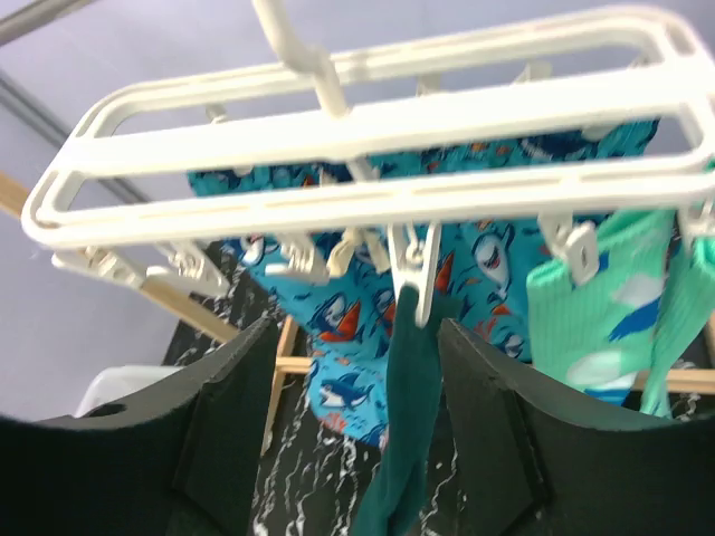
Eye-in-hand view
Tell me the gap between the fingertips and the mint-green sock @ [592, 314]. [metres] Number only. 0.183
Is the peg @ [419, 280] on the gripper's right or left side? right
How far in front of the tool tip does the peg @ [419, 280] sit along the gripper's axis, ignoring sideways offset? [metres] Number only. 0.060
